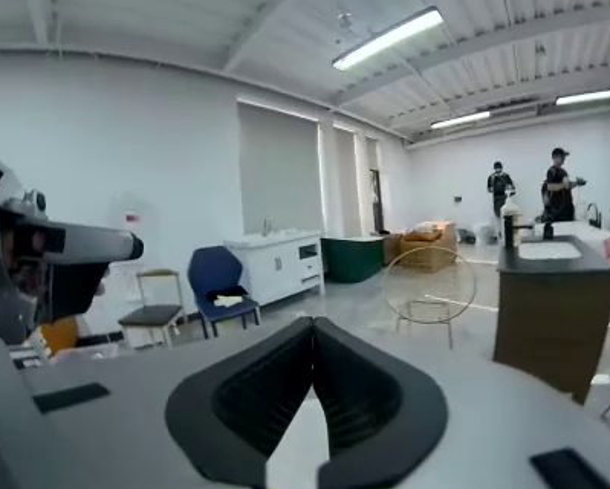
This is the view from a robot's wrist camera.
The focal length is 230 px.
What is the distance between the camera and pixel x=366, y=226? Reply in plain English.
It's about 14.5 ft away.

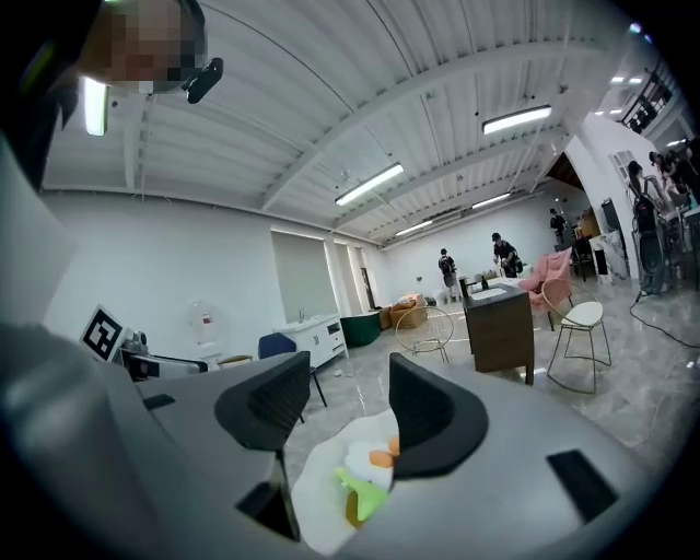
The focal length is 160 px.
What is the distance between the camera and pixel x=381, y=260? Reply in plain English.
It's about 15.9 ft away.

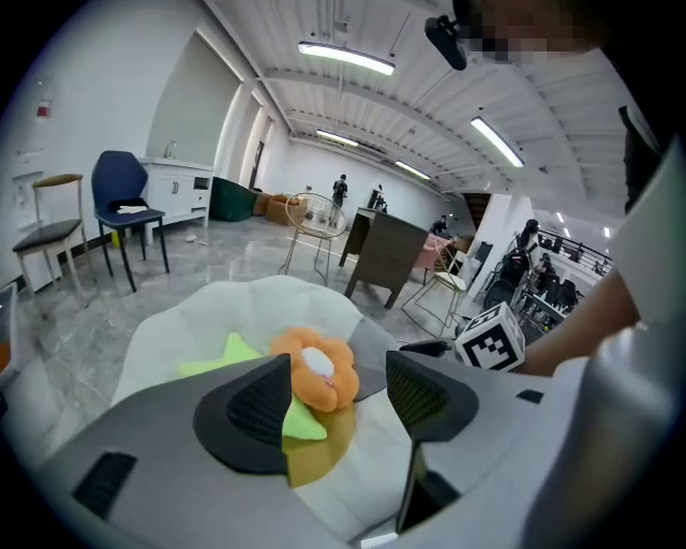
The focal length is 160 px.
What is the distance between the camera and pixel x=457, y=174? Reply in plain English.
It's about 11.6 ft away.

